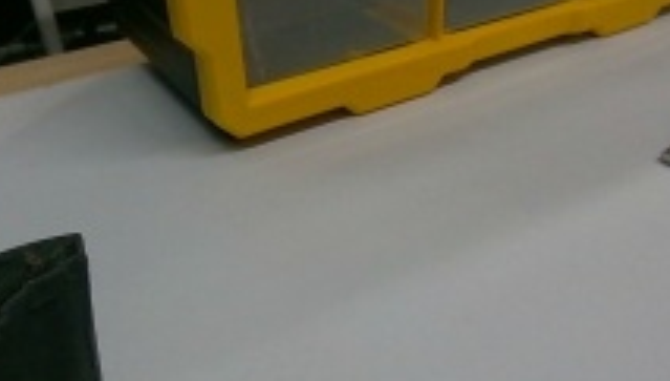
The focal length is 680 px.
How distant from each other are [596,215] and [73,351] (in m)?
0.24

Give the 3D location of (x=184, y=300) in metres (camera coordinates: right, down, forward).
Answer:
(-0.054, 0.040, 0.245)

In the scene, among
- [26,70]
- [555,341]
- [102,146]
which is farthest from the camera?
[26,70]

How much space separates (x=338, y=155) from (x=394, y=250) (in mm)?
75

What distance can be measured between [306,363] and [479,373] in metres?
0.06

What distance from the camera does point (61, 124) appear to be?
0.36 meters

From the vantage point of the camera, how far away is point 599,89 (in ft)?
1.25

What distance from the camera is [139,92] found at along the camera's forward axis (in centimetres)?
38.7

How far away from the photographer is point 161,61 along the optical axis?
14.55 inches

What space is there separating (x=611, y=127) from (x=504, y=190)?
8.7cm

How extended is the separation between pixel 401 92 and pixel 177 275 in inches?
6.64

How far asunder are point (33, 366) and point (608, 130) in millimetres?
318

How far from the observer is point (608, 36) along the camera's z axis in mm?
442

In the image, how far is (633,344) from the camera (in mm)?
220

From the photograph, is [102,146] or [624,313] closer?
[624,313]

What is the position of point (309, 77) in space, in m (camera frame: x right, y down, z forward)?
(-0.012, -0.056, 0.344)

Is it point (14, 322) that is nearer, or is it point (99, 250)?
point (14, 322)

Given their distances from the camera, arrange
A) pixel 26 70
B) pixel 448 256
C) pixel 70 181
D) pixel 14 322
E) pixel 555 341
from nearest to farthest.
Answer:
1. pixel 14 322
2. pixel 555 341
3. pixel 448 256
4. pixel 70 181
5. pixel 26 70

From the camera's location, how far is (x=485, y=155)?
12.71 inches

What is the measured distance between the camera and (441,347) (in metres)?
0.22

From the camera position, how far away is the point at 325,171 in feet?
1.03

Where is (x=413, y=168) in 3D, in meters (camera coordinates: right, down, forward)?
(0.037, -0.010, 0.315)
